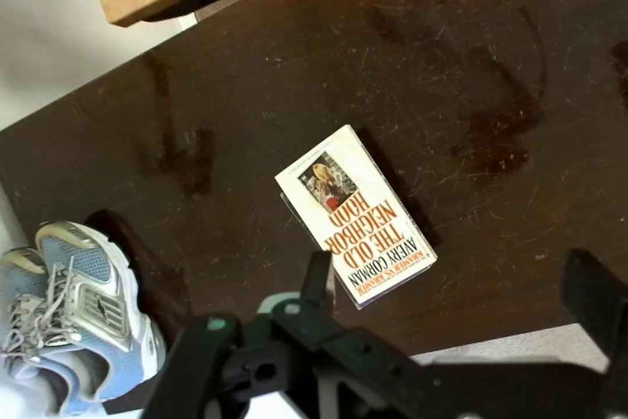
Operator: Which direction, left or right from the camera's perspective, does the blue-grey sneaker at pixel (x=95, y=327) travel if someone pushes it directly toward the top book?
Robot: Right
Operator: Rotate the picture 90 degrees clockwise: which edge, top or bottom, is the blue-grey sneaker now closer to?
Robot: Top
